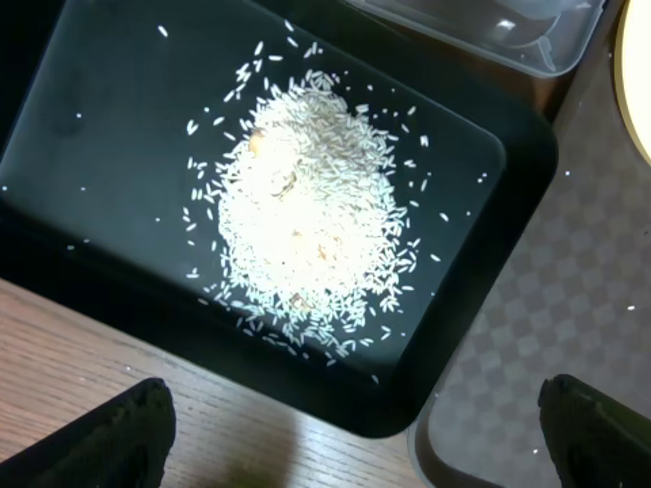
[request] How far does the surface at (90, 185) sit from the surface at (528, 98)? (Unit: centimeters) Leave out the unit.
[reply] 24.9
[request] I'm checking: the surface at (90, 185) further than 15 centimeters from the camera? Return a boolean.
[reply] true
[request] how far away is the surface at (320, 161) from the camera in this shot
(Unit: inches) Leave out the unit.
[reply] 9.7
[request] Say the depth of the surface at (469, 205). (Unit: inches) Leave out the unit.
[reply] 9.8
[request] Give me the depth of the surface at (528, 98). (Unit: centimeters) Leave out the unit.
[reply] 24.0
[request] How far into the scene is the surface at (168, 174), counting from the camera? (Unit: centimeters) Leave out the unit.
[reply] 24.9
